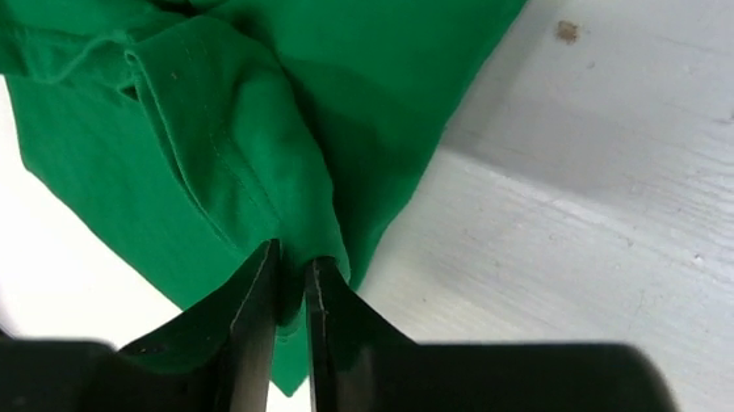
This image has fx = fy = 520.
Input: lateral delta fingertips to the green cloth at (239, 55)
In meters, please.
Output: left 0.019 m
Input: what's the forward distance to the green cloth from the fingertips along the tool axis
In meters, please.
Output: roughly 0.064 m
